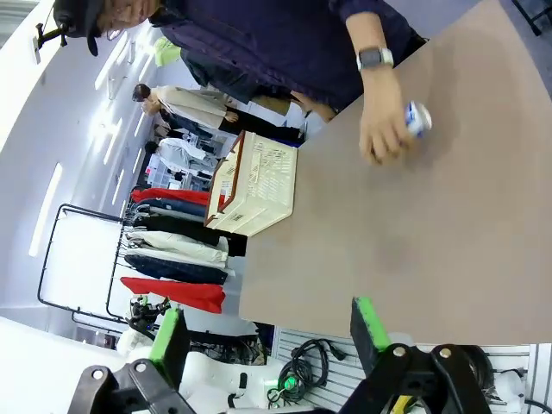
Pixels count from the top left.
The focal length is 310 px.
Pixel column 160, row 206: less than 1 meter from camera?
no
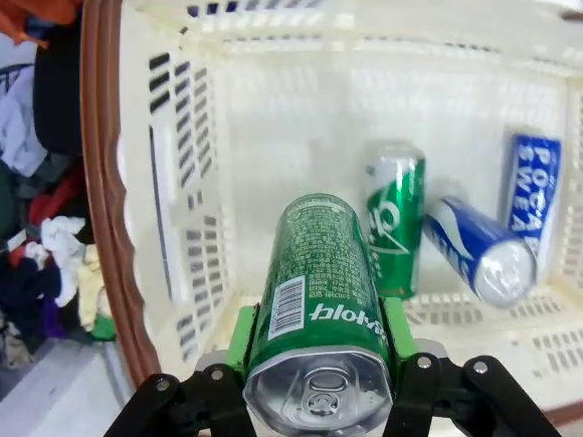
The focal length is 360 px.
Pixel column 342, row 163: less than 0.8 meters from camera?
yes
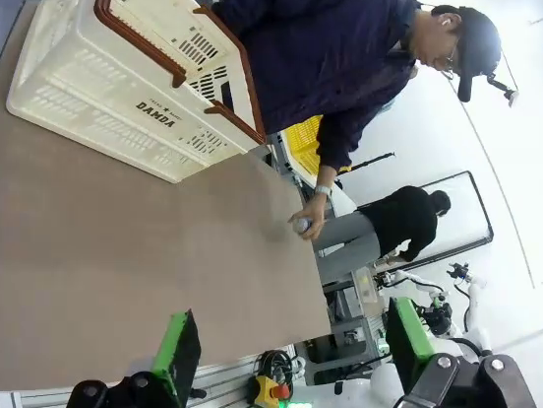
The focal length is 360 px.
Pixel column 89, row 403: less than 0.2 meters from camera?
yes
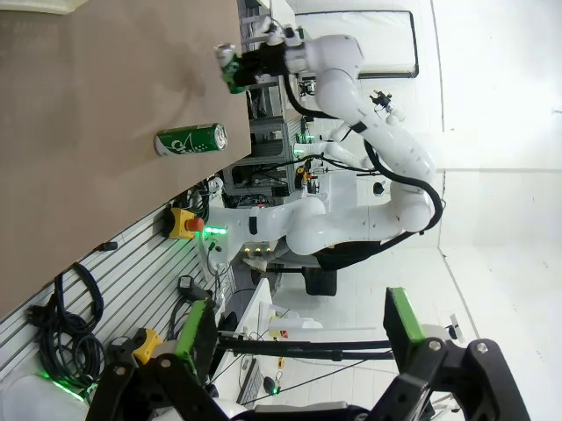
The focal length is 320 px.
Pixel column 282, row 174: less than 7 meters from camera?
yes
